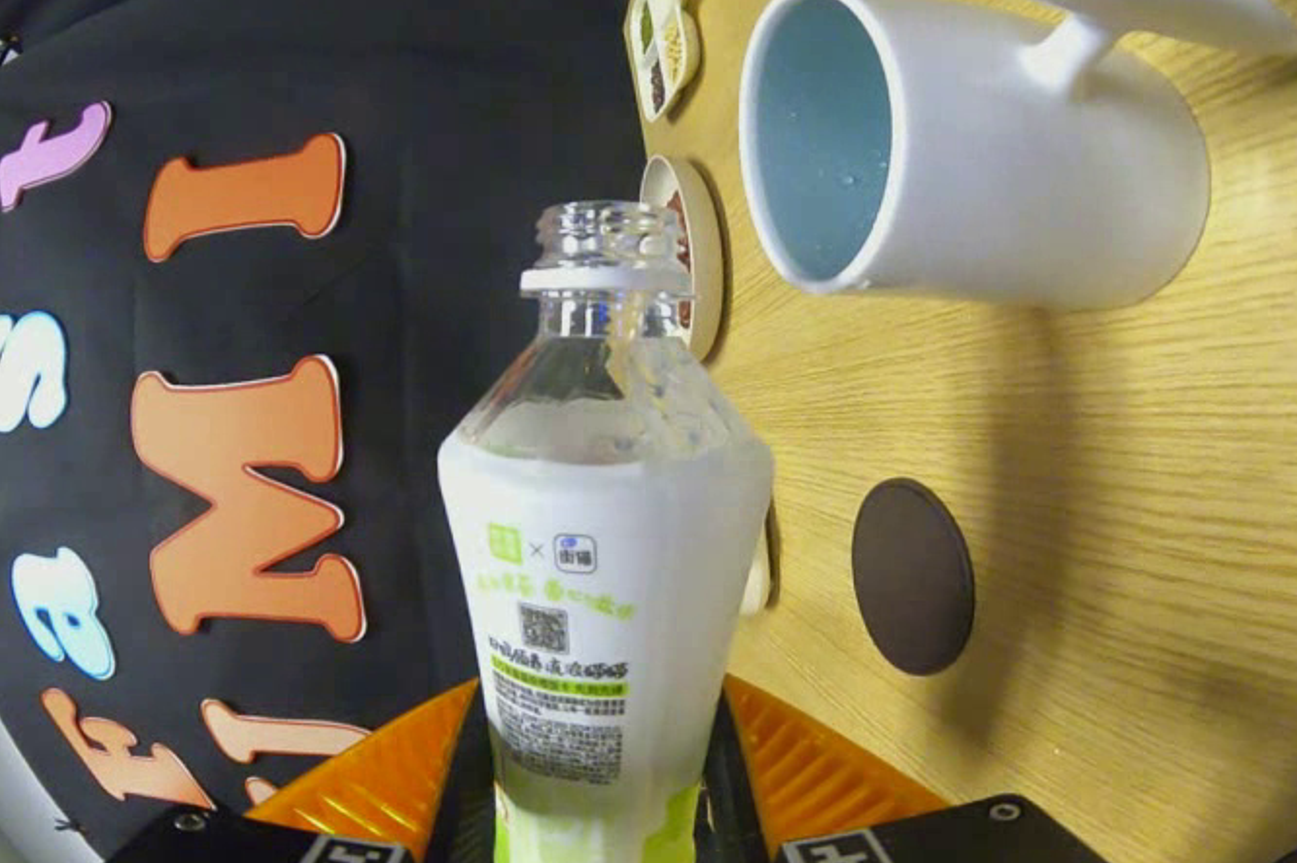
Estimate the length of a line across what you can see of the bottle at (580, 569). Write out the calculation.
True size ≈ 5.2 cm
Opposite edges: (466, 587), (766, 542)
Size in pixels = √((766 − 466)² + (587 − 542)²) = 303 px
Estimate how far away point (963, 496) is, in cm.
22.6
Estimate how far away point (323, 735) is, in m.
0.65
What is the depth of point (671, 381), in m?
0.10
